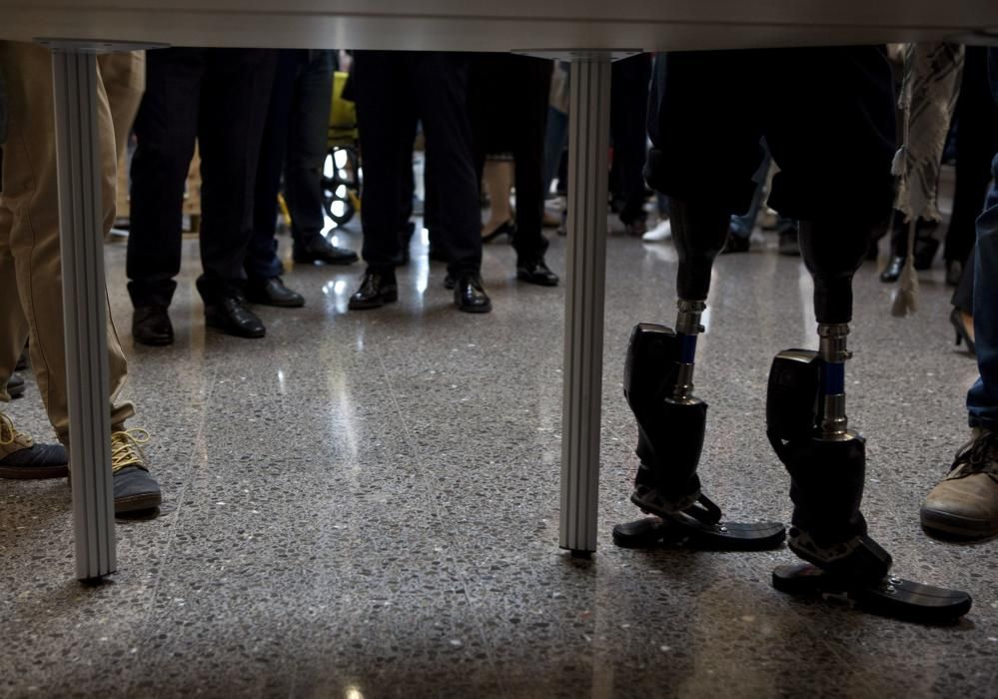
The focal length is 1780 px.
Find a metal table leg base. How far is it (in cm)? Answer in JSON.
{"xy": [84, 308], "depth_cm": 242.1}
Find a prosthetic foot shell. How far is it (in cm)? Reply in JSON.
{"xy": [876, 595], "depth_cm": 244.7}
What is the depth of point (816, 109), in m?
2.384
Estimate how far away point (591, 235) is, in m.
2.502
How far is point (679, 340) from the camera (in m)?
2.597
